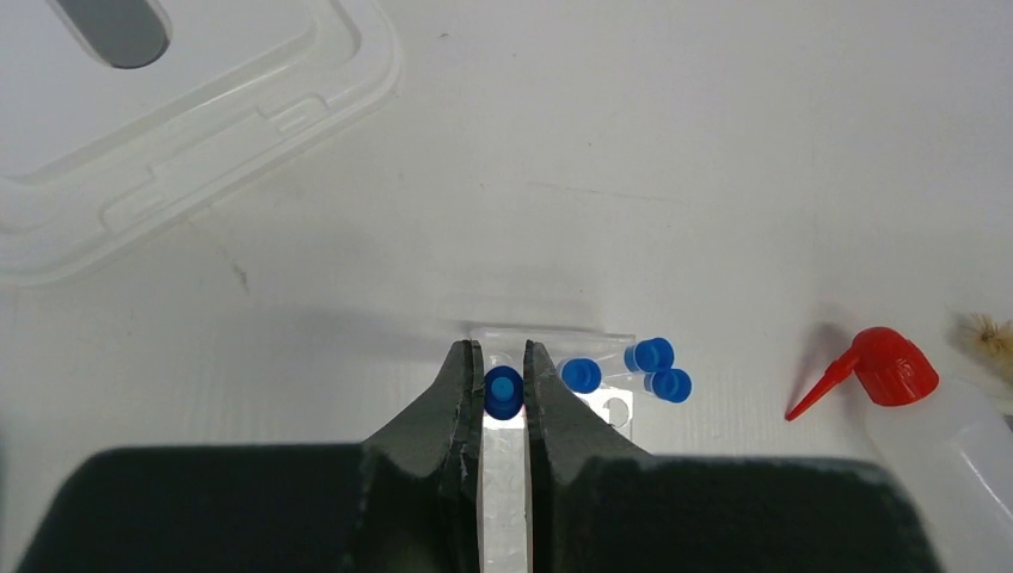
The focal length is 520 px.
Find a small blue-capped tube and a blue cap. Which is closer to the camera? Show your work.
Small blue-capped tube: pixel (511, 382), depth: about 11.9 cm
Blue cap: pixel (669, 384), depth: about 19.3 cm
Comparison: 11.9 < 19.3
Closer: small blue-capped tube
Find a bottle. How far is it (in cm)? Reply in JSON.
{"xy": [940, 435], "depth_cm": 27.1}
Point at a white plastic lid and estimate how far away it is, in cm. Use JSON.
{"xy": [128, 142], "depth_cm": 22.9}
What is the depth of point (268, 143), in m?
0.24
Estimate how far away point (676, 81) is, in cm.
31.6
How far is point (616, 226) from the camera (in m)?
0.29
